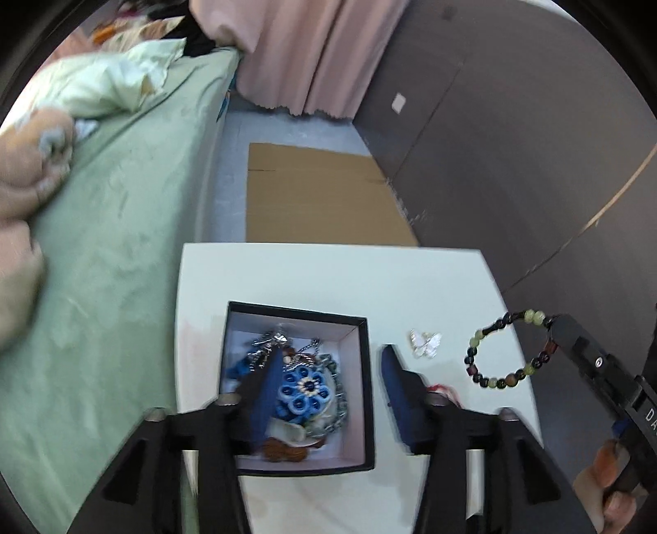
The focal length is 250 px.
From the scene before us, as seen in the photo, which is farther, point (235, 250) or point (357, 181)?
point (357, 181)

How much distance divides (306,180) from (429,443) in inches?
42.21

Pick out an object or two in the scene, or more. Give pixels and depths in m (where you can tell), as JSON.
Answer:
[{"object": "bracelet", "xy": [507, 349]}, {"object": "box", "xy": [366, 394], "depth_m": 0.168}, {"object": "table", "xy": [329, 275], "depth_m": 0.266}]

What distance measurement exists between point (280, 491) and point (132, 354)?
17.0 centimetres

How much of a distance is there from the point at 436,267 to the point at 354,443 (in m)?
0.249

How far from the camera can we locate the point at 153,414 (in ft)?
0.203

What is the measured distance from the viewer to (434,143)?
0.838m

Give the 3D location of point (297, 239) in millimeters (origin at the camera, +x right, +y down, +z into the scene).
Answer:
(-109, -155, 837)

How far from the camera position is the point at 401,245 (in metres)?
0.969

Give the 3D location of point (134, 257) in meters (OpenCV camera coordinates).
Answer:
(-0.205, -0.030, 0.205)

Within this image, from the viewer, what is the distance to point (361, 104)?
1297mm

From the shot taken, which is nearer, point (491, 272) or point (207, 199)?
point (207, 199)

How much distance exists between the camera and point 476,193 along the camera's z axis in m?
0.697

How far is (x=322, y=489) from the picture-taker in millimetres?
160

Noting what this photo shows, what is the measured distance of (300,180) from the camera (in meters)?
0.997

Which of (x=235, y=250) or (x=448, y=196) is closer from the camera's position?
(x=235, y=250)

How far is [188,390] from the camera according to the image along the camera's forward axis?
6.67 inches

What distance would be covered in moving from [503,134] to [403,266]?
67.7cm
